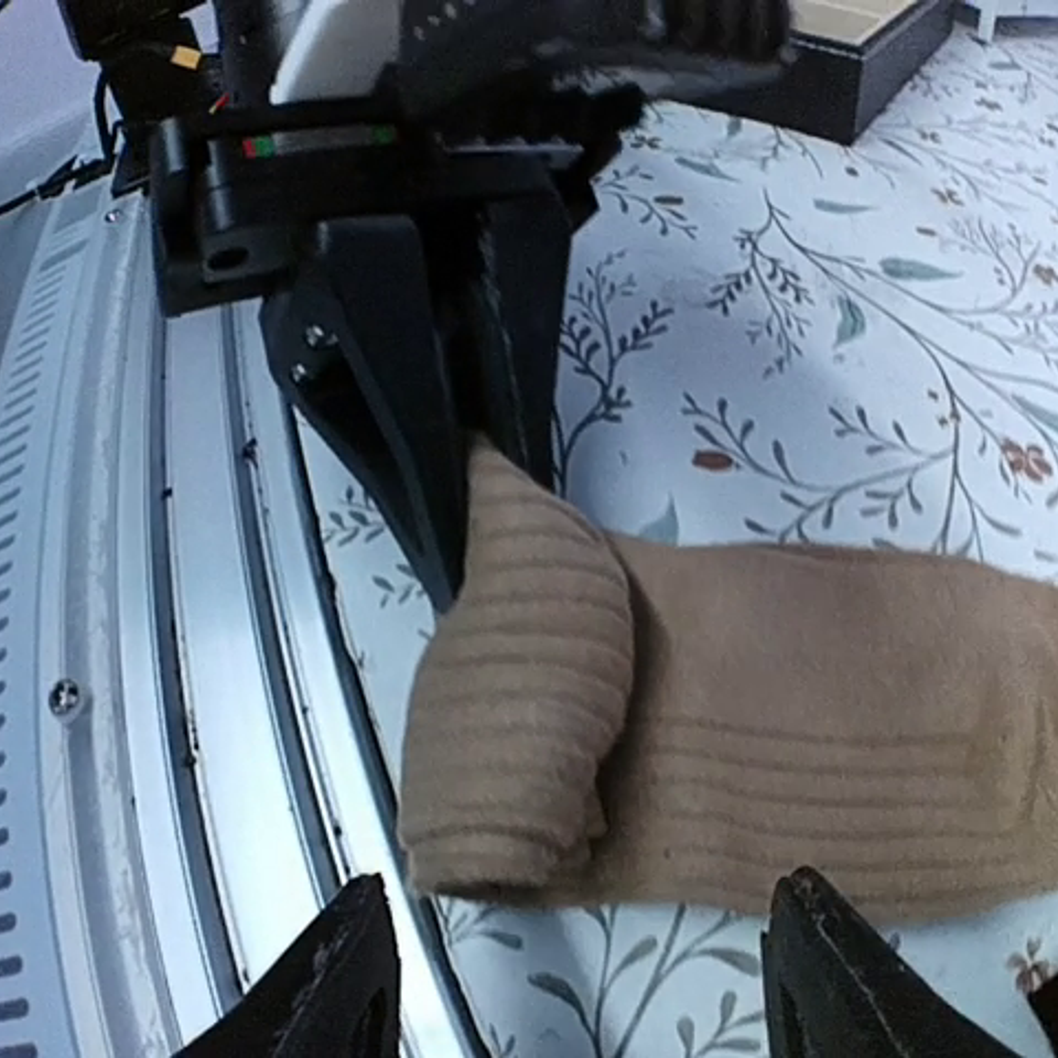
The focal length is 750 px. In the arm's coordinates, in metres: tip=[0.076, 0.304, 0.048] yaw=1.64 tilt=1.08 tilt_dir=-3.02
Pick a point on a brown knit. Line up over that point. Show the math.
Brown knit: at (649, 721)
Going straight down, the gripper lands at: (605, 936)
Gap right in the image ~ 0.011 m
Gap up in the image ~ 0.038 m
Image right, in the arm's axes = (cos(yaw), sin(yaw)) = (cos(1.64), sin(1.64)) = (-0.069, 0.998)
Image up, in the arm's axes = (-sin(yaw), cos(yaw)) = (-0.998, -0.069)
Move = gap right * image right + gap up * image up = 0.011 * (-0.069, 0.998) + 0.038 * (-0.998, -0.069) = (-0.039, 0.008) m
New position = tip + move = (0.076, 0.304) + (-0.039, 0.008) = (0.037, 0.312) m
Length of the move = sqrt((-0.039)**2 + 0.008**2) = 0.040 m
Lined up to begin with (within 0.02 m)? 0.040 >= 0.02, so no
